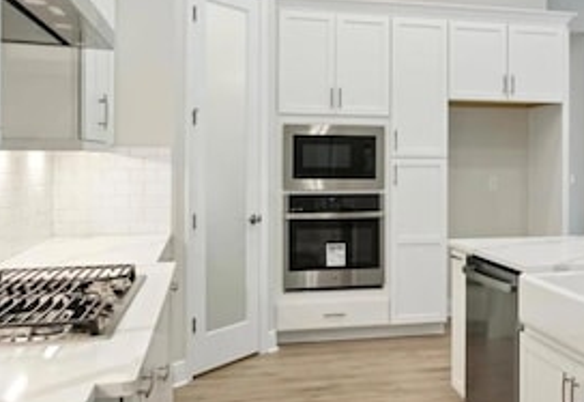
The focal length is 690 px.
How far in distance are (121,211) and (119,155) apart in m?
0.30

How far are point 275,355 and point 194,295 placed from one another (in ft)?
2.67

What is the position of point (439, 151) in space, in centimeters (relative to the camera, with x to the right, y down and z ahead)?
(110, -37, 497)

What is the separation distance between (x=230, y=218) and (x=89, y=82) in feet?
5.10

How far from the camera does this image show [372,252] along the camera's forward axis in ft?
16.3

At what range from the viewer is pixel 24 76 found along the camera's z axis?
9.06ft

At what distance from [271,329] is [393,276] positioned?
36.6 inches

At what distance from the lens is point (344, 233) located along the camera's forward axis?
4.93 meters

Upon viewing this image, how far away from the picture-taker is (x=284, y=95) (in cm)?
478

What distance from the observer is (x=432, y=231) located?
5.00 m

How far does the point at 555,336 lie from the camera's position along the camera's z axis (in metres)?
2.40

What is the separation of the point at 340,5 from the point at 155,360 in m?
3.37

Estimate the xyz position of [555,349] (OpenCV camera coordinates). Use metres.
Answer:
(0.97, 0.55, 2.45)

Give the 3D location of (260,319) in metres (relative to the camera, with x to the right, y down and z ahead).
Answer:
(-0.17, 0.76, 4.68)

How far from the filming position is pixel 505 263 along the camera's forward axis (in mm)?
2811

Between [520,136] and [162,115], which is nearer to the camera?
[162,115]

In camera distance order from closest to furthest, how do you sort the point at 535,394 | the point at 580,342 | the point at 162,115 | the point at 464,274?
the point at 580,342 → the point at 535,394 → the point at 464,274 → the point at 162,115

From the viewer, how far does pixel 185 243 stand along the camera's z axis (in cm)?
407

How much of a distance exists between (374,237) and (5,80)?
2862 mm

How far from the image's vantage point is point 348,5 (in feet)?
15.7

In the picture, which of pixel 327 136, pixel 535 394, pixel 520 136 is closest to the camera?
pixel 535 394

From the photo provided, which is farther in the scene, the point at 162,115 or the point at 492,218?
the point at 492,218

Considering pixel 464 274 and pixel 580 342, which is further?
pixel 464 274
